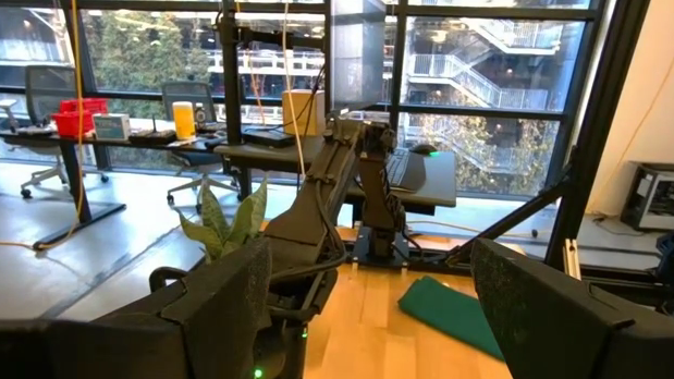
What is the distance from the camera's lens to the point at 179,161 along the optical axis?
348.3 centimetres

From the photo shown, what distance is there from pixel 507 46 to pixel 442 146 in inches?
41.88

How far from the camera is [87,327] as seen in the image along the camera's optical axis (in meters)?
0.041

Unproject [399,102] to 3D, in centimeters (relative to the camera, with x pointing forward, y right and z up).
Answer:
(347.3, 61.2, 85.1)

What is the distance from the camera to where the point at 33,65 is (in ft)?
10.894

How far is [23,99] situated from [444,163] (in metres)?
4.546

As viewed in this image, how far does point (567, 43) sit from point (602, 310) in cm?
389.7

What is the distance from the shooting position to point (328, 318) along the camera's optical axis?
2.019ft

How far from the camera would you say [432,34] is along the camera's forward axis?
3241mm

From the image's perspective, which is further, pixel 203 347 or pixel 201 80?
pixel 201 80

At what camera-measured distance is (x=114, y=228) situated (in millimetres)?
2724

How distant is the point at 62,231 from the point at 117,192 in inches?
32.39

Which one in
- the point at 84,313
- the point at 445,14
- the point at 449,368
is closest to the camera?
the point at 449,368

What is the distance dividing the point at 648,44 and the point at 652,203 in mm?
1270

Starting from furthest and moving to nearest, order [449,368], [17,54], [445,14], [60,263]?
[17,54]
[445,14]
[60,263]
[449,368]

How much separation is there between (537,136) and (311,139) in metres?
2.937

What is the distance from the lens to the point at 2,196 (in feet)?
10.409

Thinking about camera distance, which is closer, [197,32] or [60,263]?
[60,263]

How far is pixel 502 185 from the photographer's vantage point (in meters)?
3.532

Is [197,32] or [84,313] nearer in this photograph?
[84,313]

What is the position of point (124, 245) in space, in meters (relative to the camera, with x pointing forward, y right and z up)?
(2.508, -1.512, -0.400)

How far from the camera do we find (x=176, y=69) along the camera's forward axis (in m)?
3.511

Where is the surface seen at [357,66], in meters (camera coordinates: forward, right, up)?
(1.091, 0.064, 0.378)
